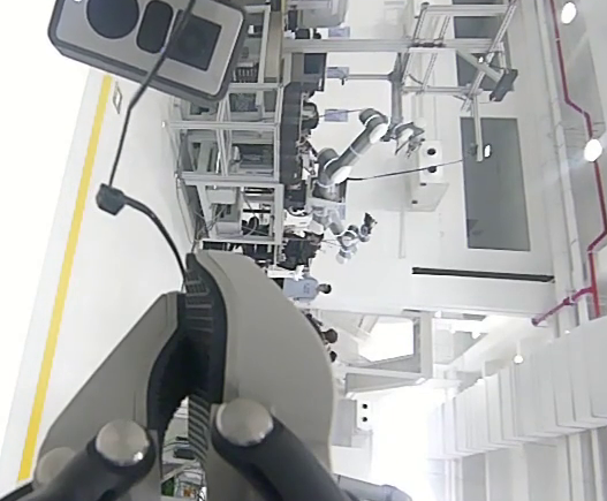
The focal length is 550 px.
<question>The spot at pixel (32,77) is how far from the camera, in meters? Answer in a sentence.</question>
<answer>The camera depth at the spot at pixel (32,77) is 0.59 m.</answer>
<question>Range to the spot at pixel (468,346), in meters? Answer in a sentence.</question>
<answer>Along the camera's viewing axis, the spot at pixel (468,346) is 8.14 m out.</answer>
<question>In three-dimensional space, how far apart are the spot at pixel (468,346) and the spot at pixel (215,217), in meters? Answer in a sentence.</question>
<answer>The distance separating the spot at pixel (468,346) and the spot at pixel (215,217) is roughly 4.35 m.</answer>
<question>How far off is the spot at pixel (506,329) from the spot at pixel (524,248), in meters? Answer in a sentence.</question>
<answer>The spot at pixel (506,329) lies at a distance from the spot at pixel (524,248) of about 1.10 m.</answer>
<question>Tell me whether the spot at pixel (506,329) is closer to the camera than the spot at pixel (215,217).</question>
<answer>no</answer>
